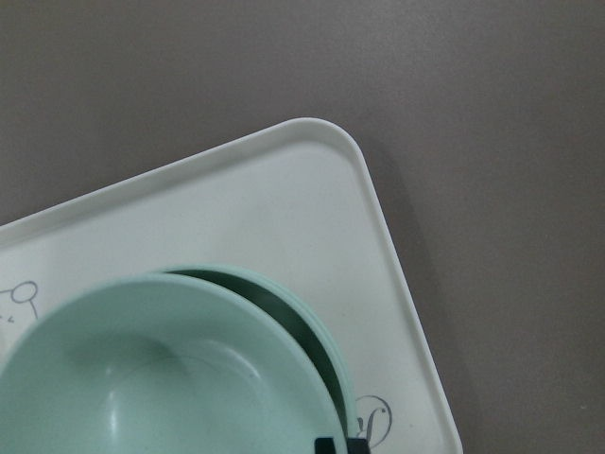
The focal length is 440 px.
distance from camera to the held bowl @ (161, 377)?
Roughly 0.216 m from the viewpoint.

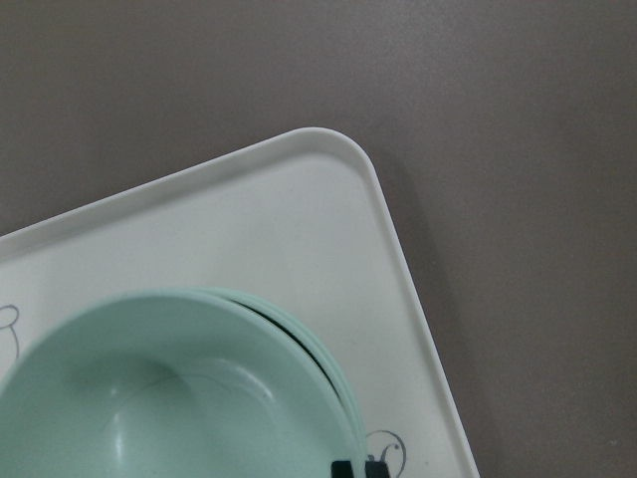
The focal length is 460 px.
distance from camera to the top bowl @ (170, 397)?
Roughly 0.217 m from the viewpoint.

